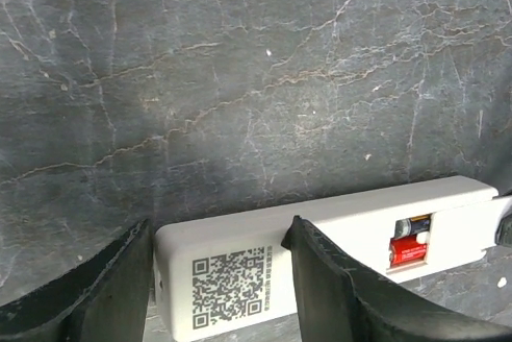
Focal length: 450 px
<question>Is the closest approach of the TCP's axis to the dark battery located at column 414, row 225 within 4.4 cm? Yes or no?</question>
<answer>No.</answer>
